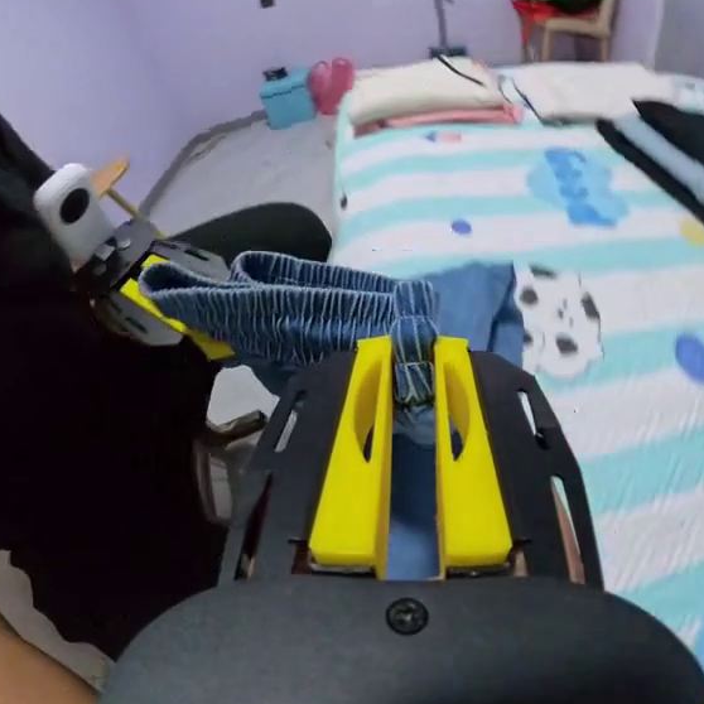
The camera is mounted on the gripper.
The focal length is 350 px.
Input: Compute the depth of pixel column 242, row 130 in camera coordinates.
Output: 2.372 metres
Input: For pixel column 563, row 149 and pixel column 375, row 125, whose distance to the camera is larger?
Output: Pixel column 375, row 125
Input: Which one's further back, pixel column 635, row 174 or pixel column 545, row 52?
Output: Pixel column 545, row 52
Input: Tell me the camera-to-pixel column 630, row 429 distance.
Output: 0.267 metres
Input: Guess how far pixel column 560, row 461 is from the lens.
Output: 0.069 metres
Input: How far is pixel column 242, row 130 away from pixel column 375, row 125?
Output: 2.300 metres
